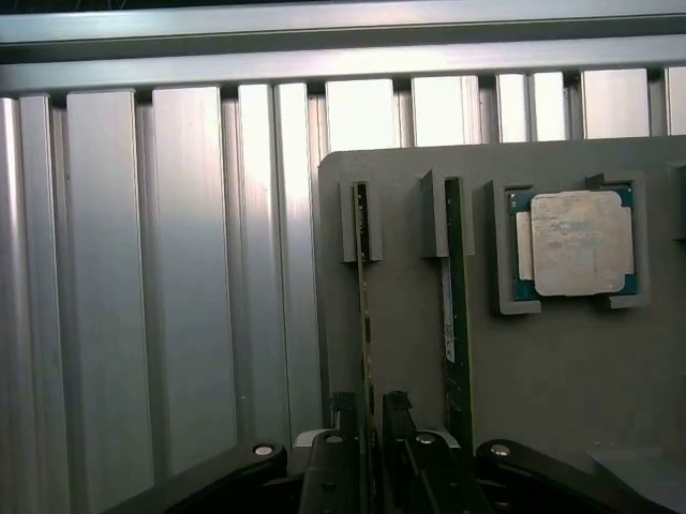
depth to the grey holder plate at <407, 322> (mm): 187
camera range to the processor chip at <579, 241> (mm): 174
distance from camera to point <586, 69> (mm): 197
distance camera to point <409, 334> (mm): 187
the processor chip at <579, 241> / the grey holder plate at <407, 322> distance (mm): 79
